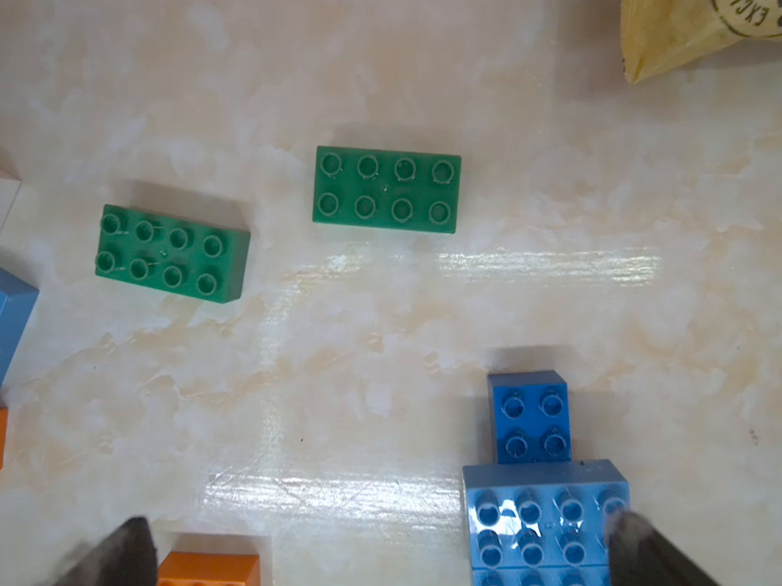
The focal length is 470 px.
**Question:** Give the true size of the dark green two-by-four brick at (157, 252) along its longest axis. [inches] Roughly is fine. Don't use digits.
**Answer:** three inches

**Question:** Am I right that the dark green two-by-four brick at (157, 252) is wider than 2 inches? Return a boolean.
**Answer:** false

**Question:** What's the depth of the dark green two-by-four brick at (157, 252) in this frame, in inches? Roughly is fine. Don't use digits.
**Answer:** nine inches

